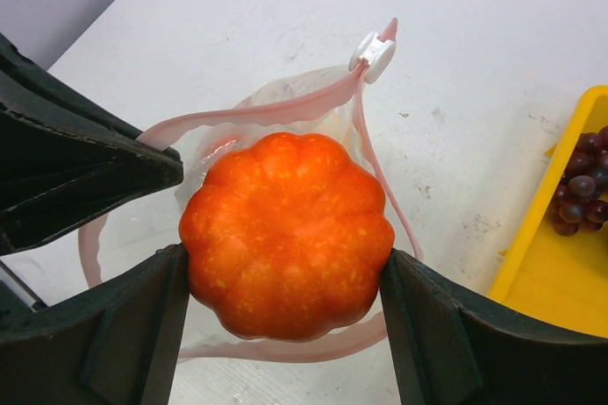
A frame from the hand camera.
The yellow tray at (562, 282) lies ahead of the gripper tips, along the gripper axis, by 0.099 meters.
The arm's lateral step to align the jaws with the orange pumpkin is 0.001 meters to the right.
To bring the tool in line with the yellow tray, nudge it right.
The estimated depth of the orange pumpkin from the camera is 0.125 meters.
